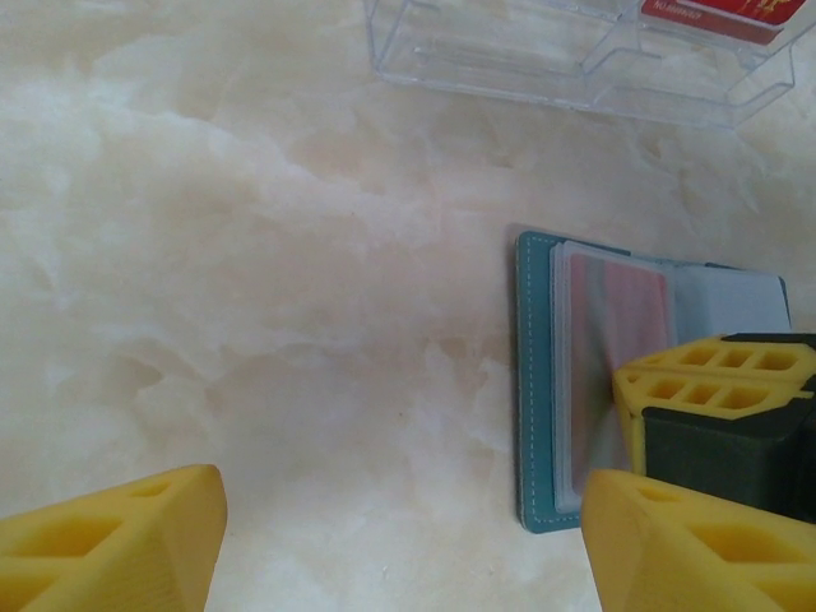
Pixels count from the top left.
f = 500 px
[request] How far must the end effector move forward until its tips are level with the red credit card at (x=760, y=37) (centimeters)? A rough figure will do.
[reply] 20 cm
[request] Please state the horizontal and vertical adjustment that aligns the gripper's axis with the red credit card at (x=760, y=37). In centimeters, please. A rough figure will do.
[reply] right: 17 cm / up: 8 cm
